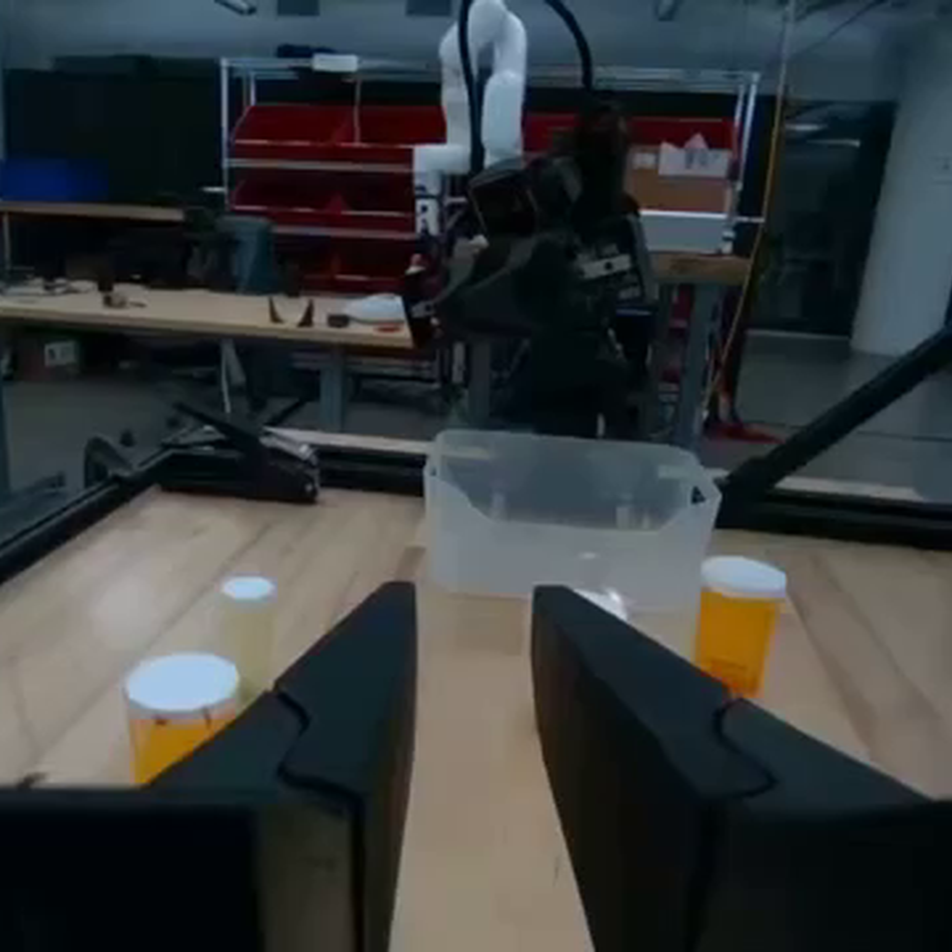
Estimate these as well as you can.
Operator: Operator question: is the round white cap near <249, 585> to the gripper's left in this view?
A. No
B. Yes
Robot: B
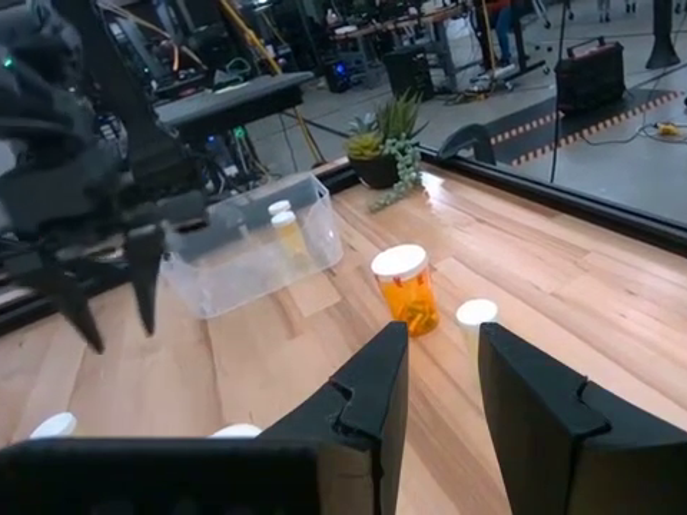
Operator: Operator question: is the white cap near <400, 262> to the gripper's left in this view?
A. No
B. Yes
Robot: B
